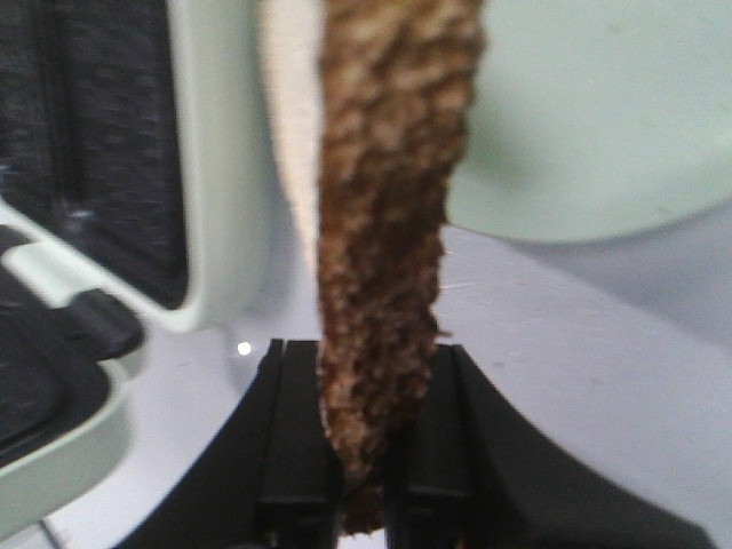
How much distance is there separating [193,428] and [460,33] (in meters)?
0.344

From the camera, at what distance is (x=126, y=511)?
0.458m

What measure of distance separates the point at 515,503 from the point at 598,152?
11.0 centimetres

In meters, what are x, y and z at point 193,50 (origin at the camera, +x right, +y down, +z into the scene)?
(-0.057, -0.066, 0.187)

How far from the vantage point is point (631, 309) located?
0.157 m

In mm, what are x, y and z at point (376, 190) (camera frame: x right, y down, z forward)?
(1, -6, 62)

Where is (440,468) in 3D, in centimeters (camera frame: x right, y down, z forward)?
(1.1, 3.1, 8.1)

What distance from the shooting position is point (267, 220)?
9.75 inches

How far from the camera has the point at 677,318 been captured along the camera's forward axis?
5.91 inches

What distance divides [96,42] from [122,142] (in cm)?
4.0

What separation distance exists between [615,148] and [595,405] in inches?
3.06

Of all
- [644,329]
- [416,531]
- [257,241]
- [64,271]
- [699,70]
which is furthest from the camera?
[64,271]

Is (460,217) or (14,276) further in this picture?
(14,276)

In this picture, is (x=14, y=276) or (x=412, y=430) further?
(x=14, y=276)

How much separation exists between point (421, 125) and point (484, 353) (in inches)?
5.76

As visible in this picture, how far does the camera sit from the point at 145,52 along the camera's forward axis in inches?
7.76

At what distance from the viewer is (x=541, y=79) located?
157 mm

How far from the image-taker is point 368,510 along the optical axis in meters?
0.090

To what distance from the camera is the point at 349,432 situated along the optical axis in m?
0.080

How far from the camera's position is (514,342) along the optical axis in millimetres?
184

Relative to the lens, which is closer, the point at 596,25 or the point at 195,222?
the point at 596,25

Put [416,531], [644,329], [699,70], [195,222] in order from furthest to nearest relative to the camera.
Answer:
[195,222] → [644,329] → [699,70] → [416,531]

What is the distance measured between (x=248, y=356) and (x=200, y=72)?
0.515 ft
